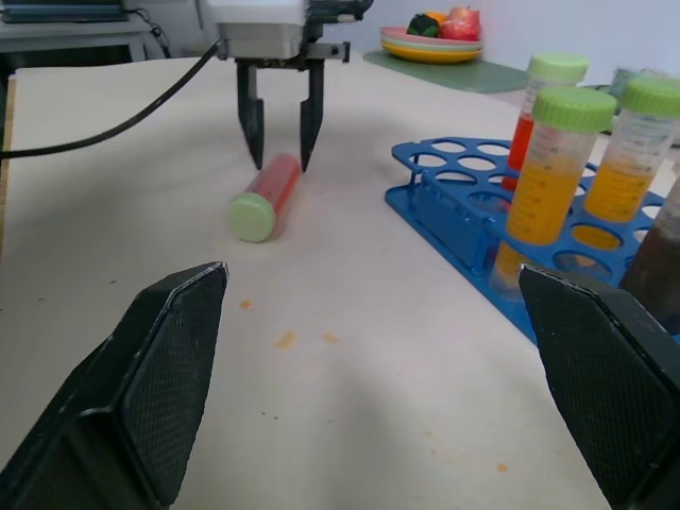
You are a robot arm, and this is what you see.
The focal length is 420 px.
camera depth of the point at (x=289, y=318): 23.4 cm.
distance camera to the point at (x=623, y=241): 23.2 cm.
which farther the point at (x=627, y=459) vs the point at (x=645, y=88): The point at (x=645, y=88).
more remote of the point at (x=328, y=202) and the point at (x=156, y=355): The point at (x=328, y=202).
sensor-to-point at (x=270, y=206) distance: 27.9 cm.
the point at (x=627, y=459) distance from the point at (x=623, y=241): 20.6 cm.
